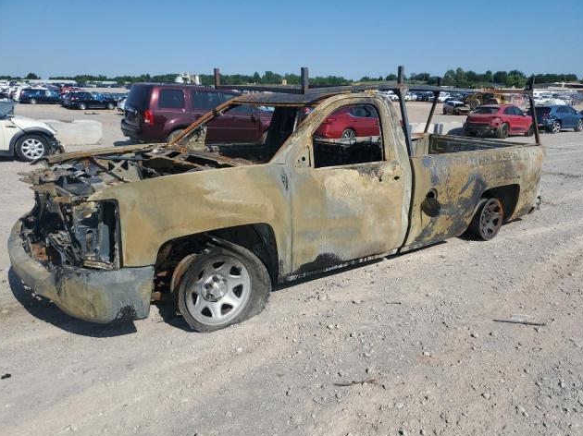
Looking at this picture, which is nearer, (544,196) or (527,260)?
(527,260)

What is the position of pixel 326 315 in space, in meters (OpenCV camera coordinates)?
(0.29, 0.83, 3.97)

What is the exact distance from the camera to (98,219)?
10.7 feet

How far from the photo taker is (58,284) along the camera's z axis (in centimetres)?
325

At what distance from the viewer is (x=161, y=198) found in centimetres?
323

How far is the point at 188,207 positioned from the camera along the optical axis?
3.32 meters

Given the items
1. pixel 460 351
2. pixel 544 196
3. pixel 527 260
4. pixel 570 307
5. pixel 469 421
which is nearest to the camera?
pixel 469 421

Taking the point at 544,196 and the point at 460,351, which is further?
the point at 544,196

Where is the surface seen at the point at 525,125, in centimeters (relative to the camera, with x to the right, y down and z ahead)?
(1011, -403, 2036)

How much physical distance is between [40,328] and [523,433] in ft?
11.4

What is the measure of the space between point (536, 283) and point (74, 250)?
4230 millimetres

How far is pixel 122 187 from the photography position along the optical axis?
3139mm

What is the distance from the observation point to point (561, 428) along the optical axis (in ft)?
8.90

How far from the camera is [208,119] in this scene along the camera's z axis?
5016 millimetres

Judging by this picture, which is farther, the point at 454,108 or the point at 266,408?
the point at 454,108

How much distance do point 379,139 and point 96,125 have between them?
42.5 ft

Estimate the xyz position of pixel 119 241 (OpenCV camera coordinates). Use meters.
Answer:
(-1.15, 0.16, 3.15)

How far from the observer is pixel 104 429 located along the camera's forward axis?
104 inches

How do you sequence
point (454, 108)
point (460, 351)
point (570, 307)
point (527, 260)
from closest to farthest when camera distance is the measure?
point (460, 351)
point (570, 307)
point (527, 260)
point (454, 108)

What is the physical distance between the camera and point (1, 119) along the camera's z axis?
10788mm

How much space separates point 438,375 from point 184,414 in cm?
168

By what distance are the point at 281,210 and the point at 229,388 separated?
1.38 metres

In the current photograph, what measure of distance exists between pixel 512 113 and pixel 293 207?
18.9 metres
